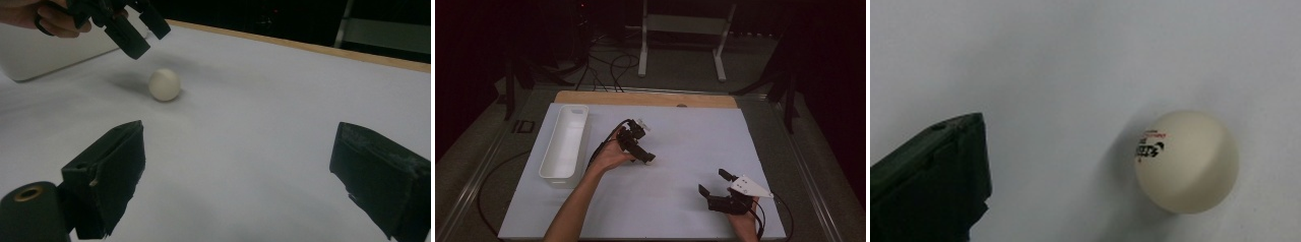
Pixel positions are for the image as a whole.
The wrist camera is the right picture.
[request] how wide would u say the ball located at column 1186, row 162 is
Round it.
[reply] I'd put it at 4 centimetres.
